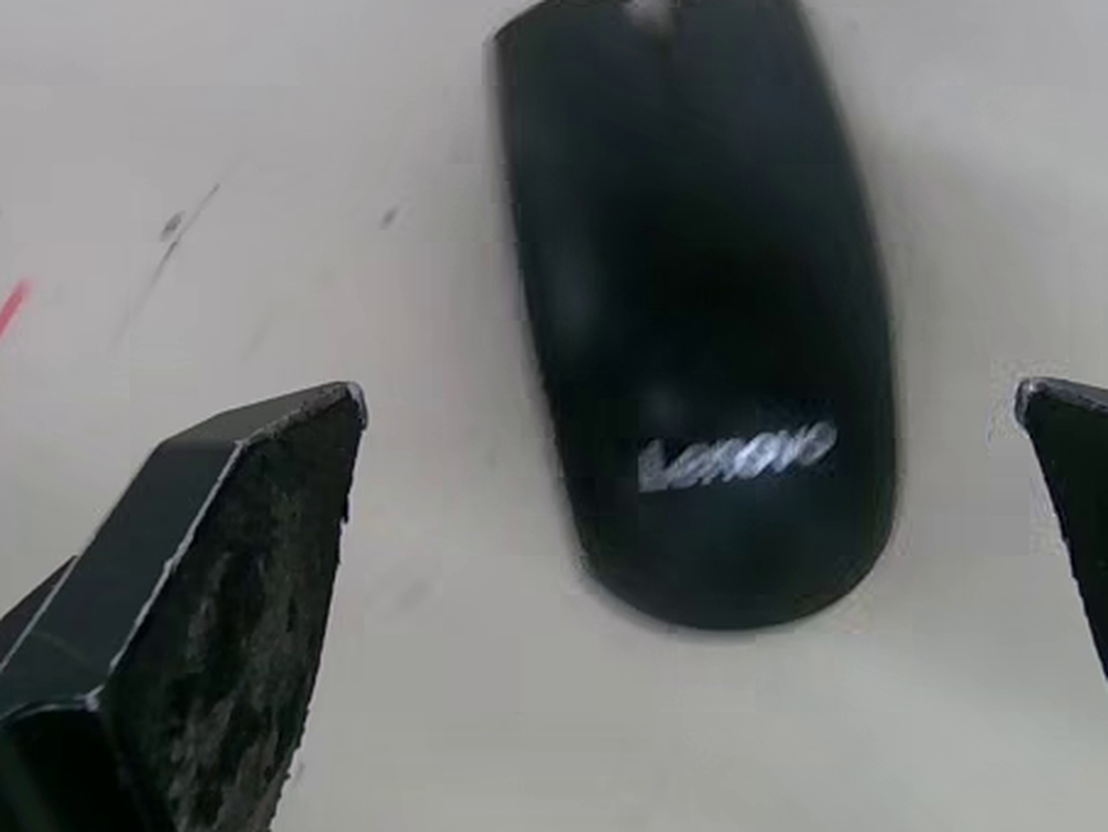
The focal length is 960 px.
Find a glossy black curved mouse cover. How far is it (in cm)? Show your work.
Position in the image: (688, 79)
Edge pixels: (531, 328), (880, 268)
Size in the image = sqrt((880 - 531)**2 + (328 - 268)**2) = 354 px
Physical size ~ 5.7 cm
Distance = focal length * physical size / size in the image = 960 * 5.7 / 354 = 15.5 cm
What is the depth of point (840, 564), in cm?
13.9
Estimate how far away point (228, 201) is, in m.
0.173
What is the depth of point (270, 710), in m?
0.073
